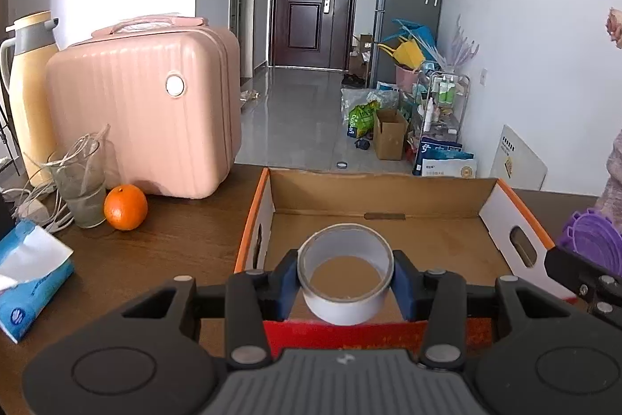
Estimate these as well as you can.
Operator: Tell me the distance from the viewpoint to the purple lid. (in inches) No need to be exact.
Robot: 6
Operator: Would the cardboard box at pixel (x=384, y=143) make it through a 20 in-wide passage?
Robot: yes
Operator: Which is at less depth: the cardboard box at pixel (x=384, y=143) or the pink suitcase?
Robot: pink suitcase
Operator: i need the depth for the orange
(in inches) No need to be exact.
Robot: 14
